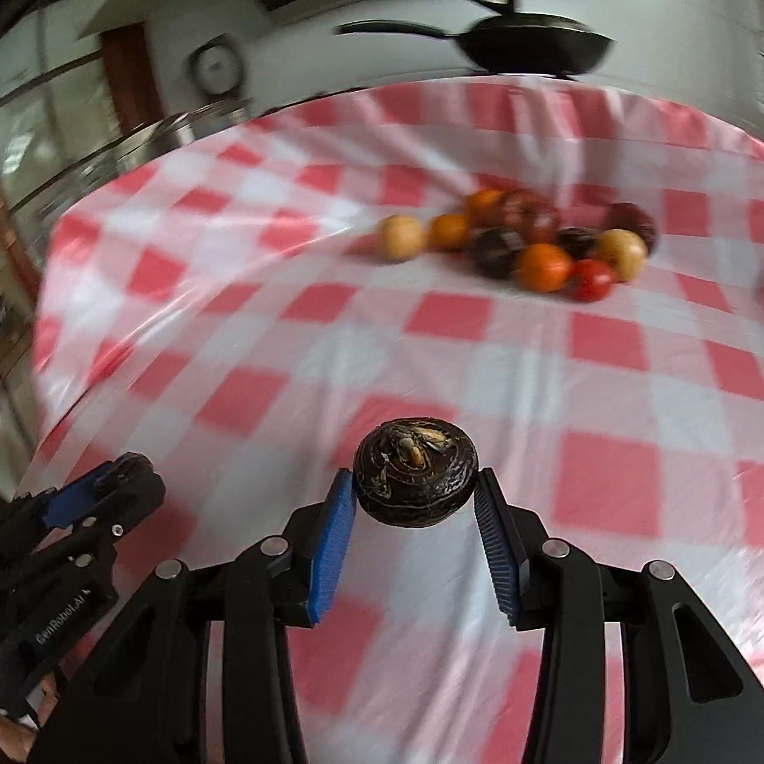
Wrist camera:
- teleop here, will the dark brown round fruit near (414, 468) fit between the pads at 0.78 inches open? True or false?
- false
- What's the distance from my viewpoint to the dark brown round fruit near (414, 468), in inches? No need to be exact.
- about 4 inches
